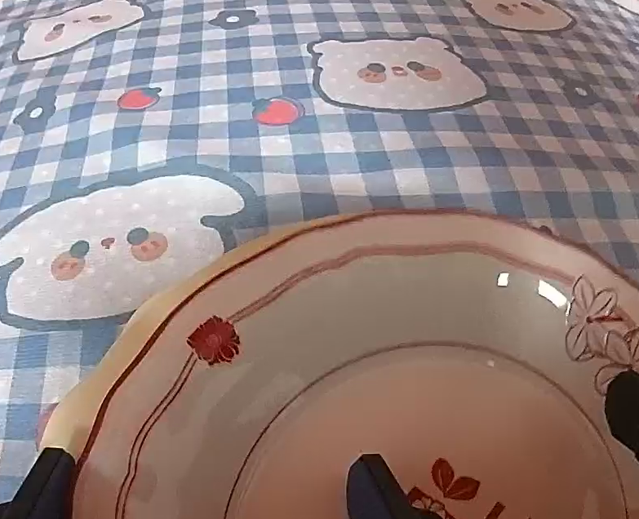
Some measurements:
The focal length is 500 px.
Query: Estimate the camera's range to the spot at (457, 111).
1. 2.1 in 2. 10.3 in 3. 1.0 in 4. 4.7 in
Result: 2
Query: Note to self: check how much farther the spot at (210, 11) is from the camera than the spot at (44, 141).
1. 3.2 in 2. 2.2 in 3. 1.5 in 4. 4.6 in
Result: 1
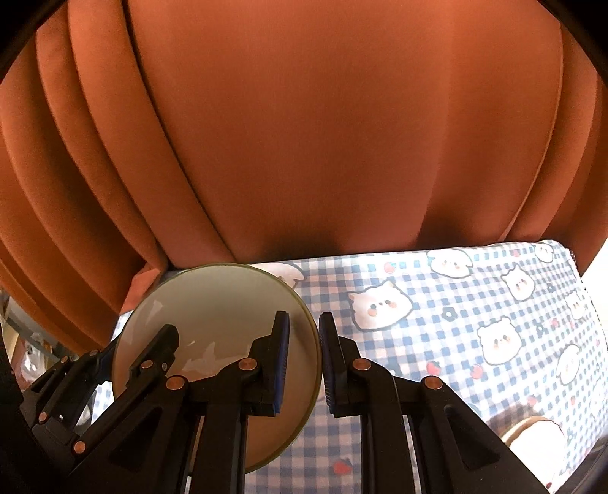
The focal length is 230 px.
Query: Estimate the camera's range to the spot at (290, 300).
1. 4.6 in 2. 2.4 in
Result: 1
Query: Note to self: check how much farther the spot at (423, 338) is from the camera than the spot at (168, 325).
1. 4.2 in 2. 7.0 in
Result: 2
